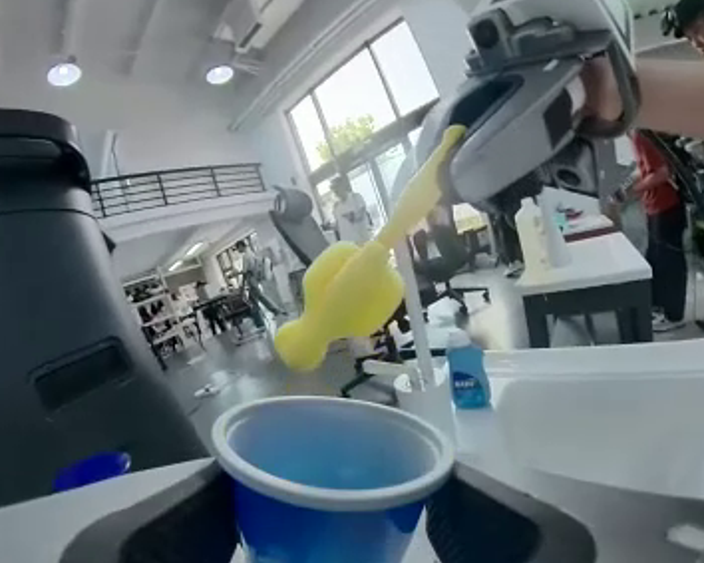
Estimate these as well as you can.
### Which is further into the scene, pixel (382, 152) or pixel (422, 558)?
Pixel (382, 152).

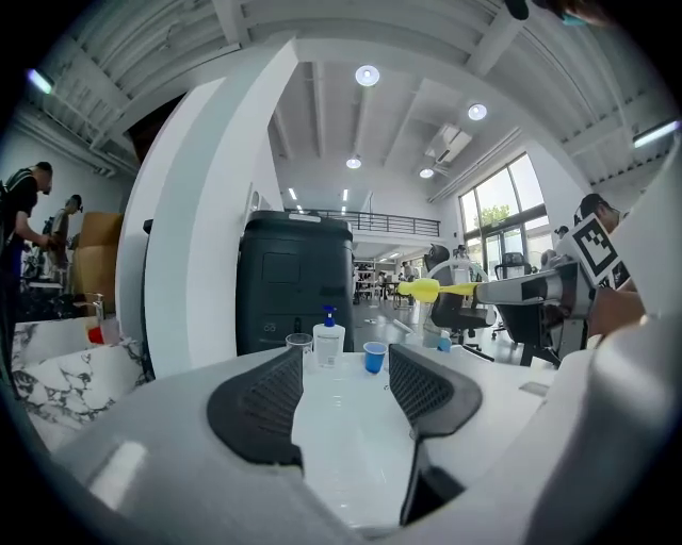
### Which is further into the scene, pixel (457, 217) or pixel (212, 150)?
Pixel (457, 217).

